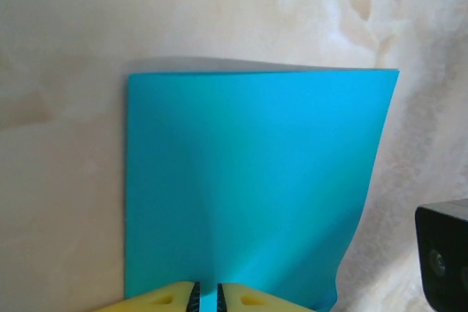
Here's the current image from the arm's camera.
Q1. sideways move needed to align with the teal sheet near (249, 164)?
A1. 1.1 cm right, roughly.

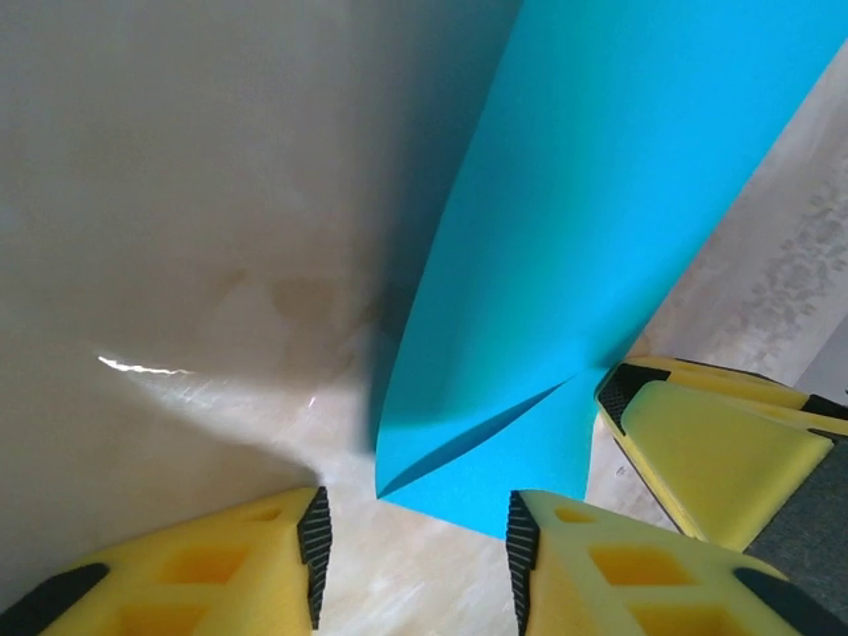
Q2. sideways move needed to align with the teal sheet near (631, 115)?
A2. 3.7 cm right, roughly.

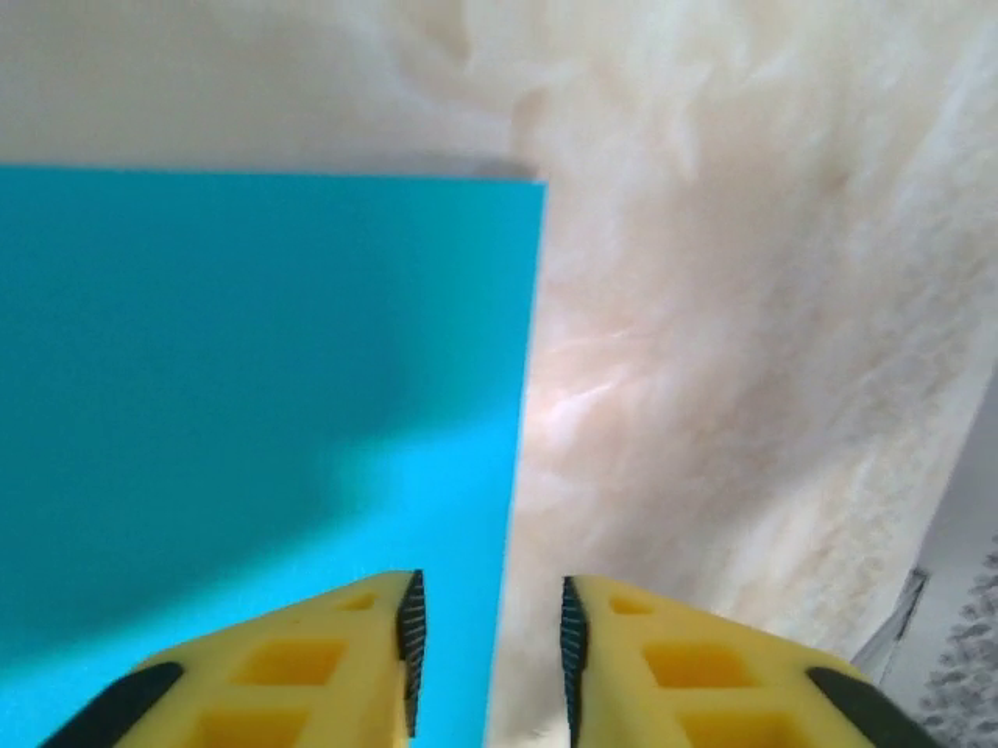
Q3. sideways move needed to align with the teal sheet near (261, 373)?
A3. 3.4 cm left, roughly.

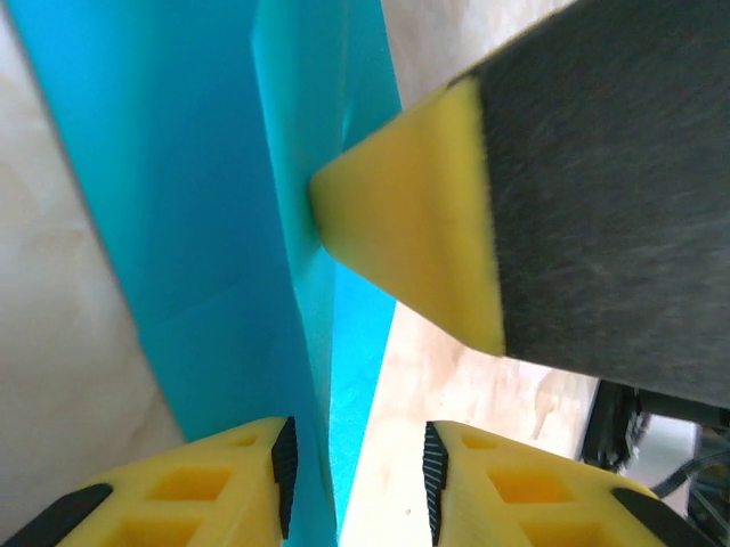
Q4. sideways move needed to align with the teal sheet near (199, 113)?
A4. 3.3 cm left, roughly.

